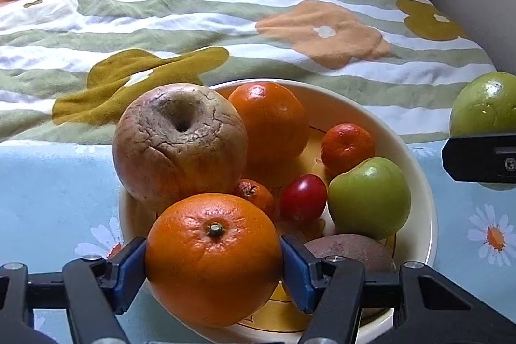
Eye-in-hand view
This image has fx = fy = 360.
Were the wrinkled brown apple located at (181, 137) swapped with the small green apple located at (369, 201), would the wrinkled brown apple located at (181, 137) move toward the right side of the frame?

Yes.

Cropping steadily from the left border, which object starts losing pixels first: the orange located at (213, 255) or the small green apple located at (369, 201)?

The orange.

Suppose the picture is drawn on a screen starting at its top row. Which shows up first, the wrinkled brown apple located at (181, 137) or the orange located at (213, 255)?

The wrinkled brown apple.

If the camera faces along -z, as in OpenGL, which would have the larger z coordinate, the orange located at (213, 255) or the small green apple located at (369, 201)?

The orange.

